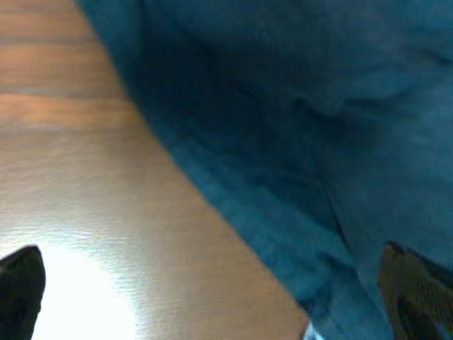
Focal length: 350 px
How far do the fingertips need to slide left or right to match up with the blue cloth at (337, 77) (mm)? Digits only. Count right as positive. Answer: 79
The blue cloth at (337, 77): how far in front of the fingers, along the direction the hand points (mm)? Digits only. Answer: 141
in gripper-cam coordinates, is the blue cloth at (337, 77) an up move or a down move? Answer: up
